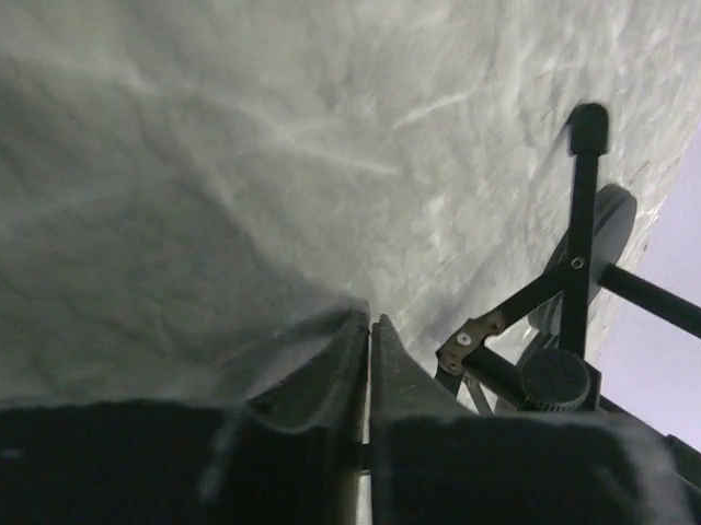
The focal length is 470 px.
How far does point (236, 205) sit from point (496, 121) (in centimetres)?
9.6

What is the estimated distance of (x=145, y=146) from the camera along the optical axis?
78 millimetres

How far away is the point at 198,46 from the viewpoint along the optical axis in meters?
0.08

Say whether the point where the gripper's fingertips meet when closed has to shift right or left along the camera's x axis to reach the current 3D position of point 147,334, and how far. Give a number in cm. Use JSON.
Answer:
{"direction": "left", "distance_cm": 4.7}

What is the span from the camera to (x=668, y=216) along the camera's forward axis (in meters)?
0.49

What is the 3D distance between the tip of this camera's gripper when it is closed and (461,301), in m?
0.07

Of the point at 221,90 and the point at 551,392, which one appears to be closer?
the point at 221,90

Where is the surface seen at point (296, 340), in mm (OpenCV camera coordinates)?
(-15, 22, 133)

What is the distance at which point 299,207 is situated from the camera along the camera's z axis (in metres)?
0.11

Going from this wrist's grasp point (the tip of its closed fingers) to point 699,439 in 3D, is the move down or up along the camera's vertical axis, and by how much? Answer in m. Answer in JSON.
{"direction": "down", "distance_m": 0.273}

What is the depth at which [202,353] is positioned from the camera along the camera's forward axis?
110 mm

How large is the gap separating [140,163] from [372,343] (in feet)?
0.23

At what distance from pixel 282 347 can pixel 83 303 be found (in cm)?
5.5

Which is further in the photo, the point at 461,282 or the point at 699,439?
the point at 699,439

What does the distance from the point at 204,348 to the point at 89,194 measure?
0.151 ft

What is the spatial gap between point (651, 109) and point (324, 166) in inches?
10.20

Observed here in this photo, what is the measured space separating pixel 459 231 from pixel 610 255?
0.18 meters

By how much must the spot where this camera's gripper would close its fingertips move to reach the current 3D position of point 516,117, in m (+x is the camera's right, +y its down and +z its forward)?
(0.051, -0.069, 0.010)

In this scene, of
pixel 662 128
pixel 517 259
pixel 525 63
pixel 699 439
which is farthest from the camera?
pixel 699 439

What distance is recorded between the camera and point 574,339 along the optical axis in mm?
186

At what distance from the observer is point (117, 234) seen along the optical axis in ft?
0.27

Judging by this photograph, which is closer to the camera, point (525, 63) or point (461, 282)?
point (525, 63)

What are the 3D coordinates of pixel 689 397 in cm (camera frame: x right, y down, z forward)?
(51.8, 20.7, 67.3)

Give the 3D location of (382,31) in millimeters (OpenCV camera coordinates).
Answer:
(7, -49, 100)

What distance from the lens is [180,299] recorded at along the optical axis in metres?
0.10

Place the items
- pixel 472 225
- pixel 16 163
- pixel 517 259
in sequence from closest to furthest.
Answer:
1. pixel 16 163
2. pixel 472 225
3. pixel 517 259

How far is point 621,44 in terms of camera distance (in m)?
0.19
